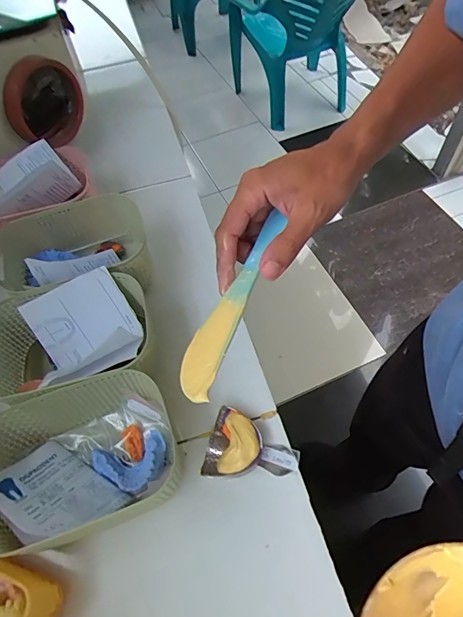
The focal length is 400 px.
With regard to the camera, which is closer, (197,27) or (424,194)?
(424,194)

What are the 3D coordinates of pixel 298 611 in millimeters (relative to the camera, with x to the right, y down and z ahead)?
(56, 254, 334)

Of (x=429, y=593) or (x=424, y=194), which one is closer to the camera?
(x=429, y=593)

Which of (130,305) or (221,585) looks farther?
(130,305)

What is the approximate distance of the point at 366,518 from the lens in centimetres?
97.6

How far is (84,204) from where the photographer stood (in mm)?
504

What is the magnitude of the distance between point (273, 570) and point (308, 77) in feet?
8.714

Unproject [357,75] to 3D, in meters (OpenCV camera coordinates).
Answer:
(0.733, -1.352, 2.306)

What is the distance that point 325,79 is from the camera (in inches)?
92.05

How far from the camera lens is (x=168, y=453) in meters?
0.393

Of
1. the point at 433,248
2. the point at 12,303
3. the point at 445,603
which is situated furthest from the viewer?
the point at 433,248

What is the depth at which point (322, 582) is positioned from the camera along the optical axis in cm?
34.2

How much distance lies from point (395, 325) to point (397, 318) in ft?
0.083

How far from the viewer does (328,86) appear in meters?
2.307

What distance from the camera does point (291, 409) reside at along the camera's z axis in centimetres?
126.3

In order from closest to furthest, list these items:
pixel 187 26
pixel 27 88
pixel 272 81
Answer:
pixel 27 88 → pixel 272 81 → pixel 187 26

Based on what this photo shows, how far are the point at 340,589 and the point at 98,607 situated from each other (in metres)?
0.203

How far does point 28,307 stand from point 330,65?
8.218ft

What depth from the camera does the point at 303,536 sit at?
1.178ft

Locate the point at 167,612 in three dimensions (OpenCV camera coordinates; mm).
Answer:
(-53, 253, 331)

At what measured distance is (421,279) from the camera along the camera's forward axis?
4.852ft

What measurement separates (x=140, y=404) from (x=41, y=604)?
17.6cm

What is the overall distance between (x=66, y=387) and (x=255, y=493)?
203 mm
